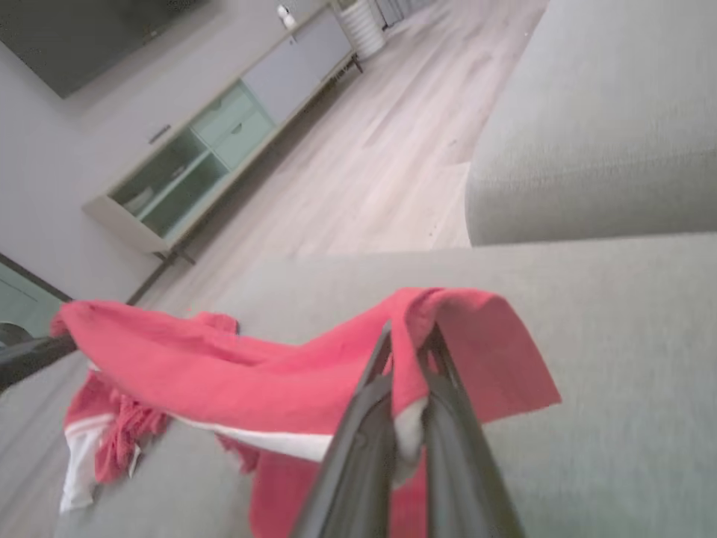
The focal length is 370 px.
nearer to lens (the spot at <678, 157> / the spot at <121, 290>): the spot at <678, 157>
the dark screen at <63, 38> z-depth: 6.3 ft
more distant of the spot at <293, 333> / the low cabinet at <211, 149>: the low cabinet at <211, 149>
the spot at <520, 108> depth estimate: 1.7 ft
